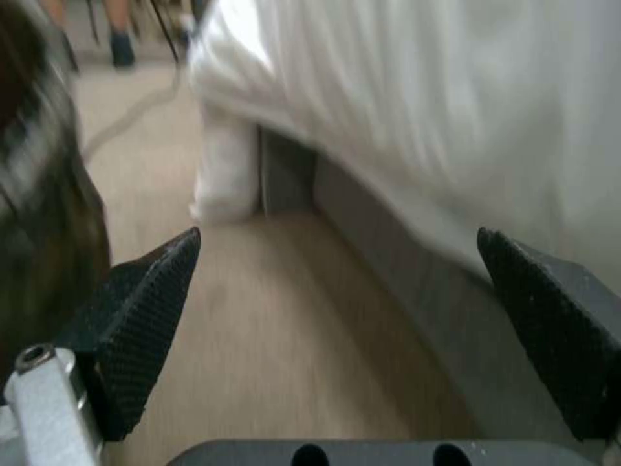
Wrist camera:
Next: the surface at <359, 385> or the surface at <368, 243>, which is closer to the camera?
(A) the surface at <359, 385> (B) the surface at <368, 243>
=> A
What is the direct line distance between the surface at <540, 325> and the surface at <328, 192>?
(A) 122.0 cm (B) 59.7 cm
=> B
What's the z-distance of the surface at <328, 192> from the camera?
(A) 34.1 cm (B) 67.9 cm
=> B
As seen in the photo, which lies farther from the camera: the surface at <239, 367> or the surface at <585, 101>?
(A) the surface at <239, 367> (B) the surface at <585, 101>
=> A
Could you figure out which of the surface at <176, 224> and the surface at <540, 325> is farther away?
(A) the surface at <540, 325> (B) the surface at <176, 224>
=> B
need distance the surface at <368, 243> to the surface at <585, 101>
(A) 11.5 cm (B) 17.9 cm (C) 27.7 cm (D) 42.9 cm
=> D
Find the distance between the surface at <239, 367> and the surface at <359, 385>.
(A) 16.5 cm (B) 8.6 cm
=> A
